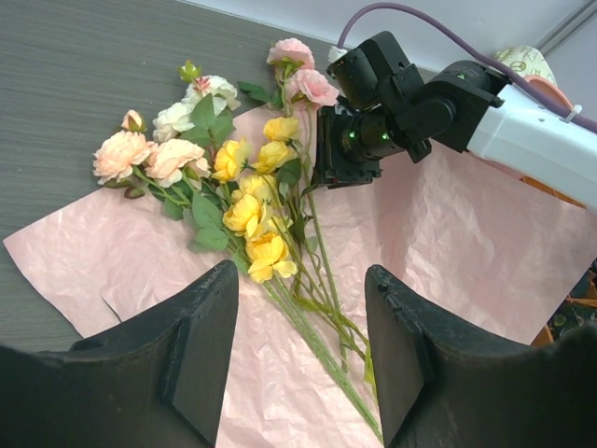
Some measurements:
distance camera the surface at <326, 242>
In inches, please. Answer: about 22.5 inches
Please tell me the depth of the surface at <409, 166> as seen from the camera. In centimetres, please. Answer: about 54.8 centimetres
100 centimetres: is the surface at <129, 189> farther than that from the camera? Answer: no
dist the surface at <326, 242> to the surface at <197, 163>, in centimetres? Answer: about 20.8 centimetres
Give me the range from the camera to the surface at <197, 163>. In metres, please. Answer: about 0.488 metres
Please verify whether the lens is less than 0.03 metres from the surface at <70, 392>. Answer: no
